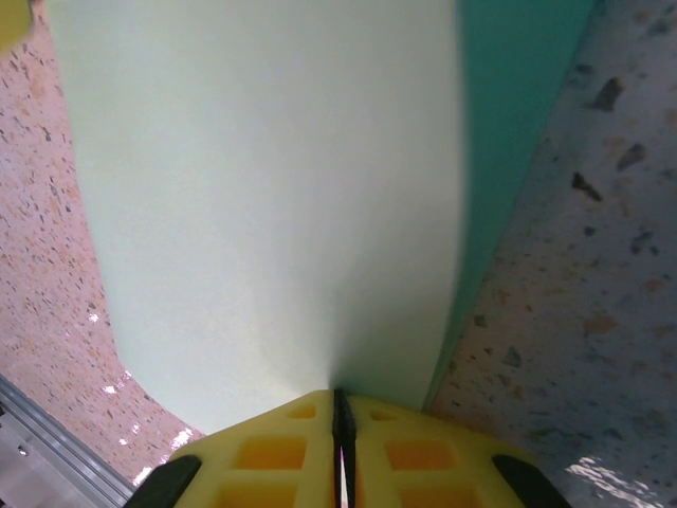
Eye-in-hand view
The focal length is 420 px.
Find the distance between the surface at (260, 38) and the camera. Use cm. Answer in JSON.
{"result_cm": 6.0}
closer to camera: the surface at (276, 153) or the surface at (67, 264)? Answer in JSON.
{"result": "surface at (276, 153)"}
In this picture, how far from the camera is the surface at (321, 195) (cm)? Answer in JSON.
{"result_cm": 6.8}
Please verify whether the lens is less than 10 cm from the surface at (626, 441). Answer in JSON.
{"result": true}
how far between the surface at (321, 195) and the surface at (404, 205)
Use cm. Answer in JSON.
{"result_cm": 1.4}
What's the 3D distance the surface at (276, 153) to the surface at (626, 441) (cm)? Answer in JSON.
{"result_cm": 7.0}
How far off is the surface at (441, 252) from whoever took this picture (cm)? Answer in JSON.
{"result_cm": 6.2}
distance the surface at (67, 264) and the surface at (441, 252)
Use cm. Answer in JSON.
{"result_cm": 12.6}
